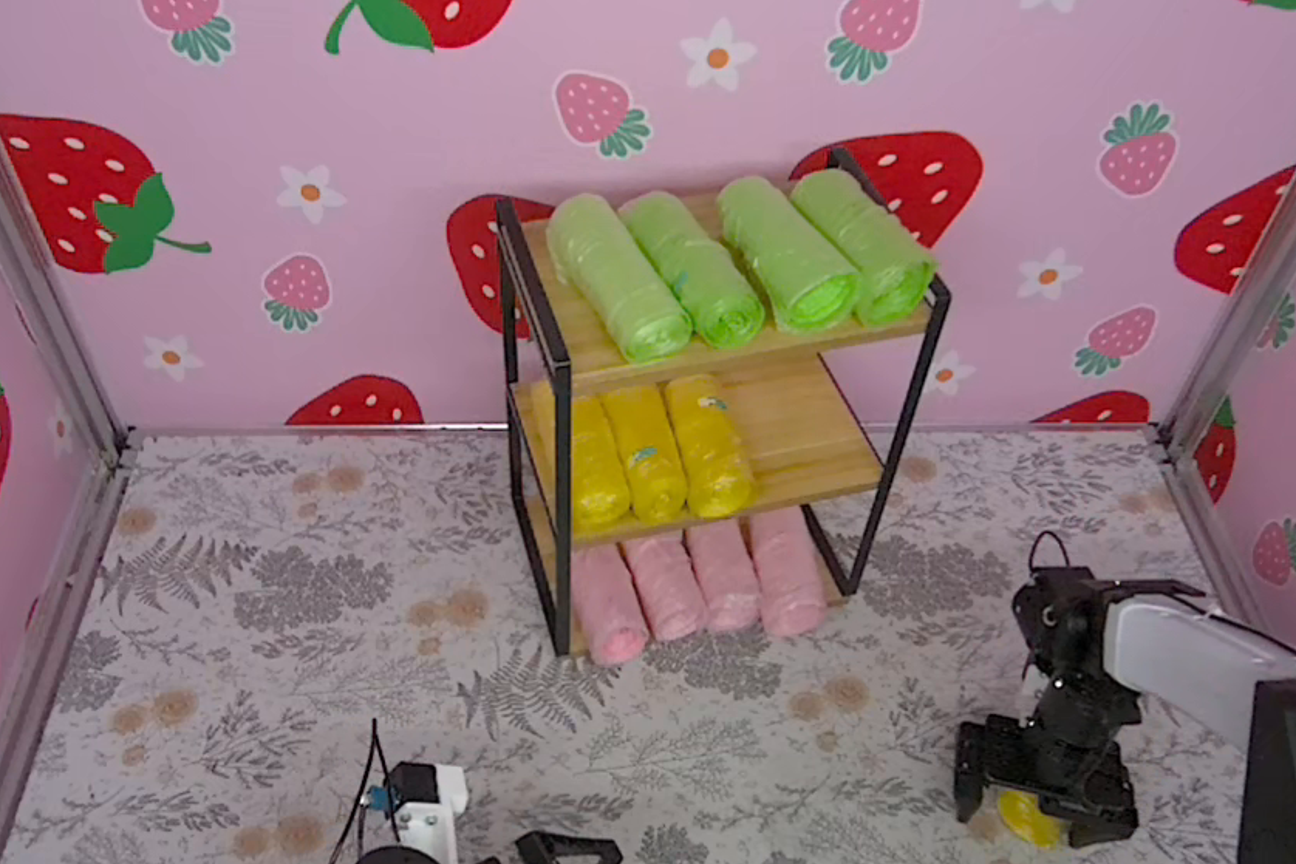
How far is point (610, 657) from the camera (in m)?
1.03
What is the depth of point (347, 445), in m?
1.23
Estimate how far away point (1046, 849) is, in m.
0.93
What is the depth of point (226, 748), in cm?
99.3
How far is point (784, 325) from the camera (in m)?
0.81
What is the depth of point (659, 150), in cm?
102.4
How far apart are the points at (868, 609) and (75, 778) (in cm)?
73.7
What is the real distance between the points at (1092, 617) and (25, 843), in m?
0.85
